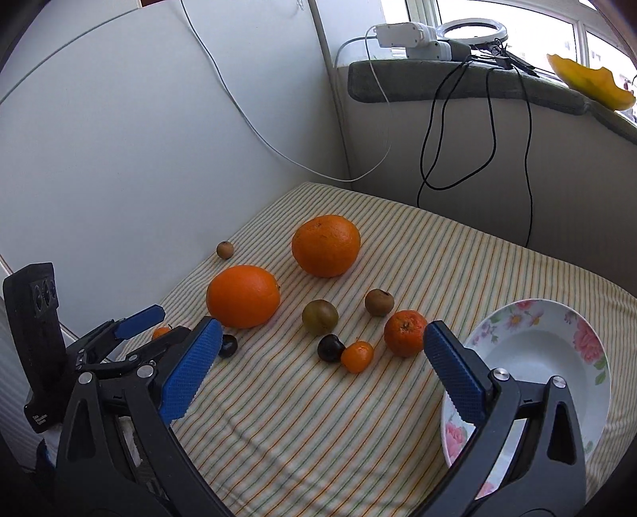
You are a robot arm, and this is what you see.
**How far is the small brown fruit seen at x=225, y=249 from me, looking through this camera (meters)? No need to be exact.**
Close to 0.32 m.

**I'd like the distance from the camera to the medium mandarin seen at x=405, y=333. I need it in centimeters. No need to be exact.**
It's roughly 17 cm from the lens.

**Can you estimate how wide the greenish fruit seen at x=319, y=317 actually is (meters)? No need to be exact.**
My estimate is 0.03 m.

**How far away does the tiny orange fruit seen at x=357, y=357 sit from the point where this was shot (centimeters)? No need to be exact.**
Depth: 18 cm.

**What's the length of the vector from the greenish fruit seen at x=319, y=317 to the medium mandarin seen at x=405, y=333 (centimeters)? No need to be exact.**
Close to 8 cm.

